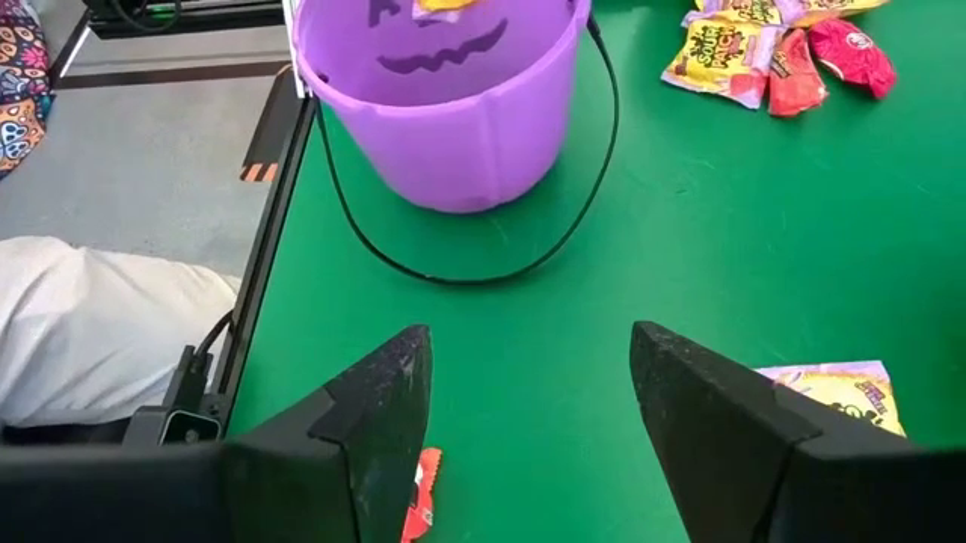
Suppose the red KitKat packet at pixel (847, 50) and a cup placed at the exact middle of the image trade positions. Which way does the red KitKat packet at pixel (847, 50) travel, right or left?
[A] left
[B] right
[A]
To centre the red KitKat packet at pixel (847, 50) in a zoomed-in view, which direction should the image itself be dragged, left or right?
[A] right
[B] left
[B]
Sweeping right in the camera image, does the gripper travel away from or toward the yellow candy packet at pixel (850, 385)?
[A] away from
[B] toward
[B]
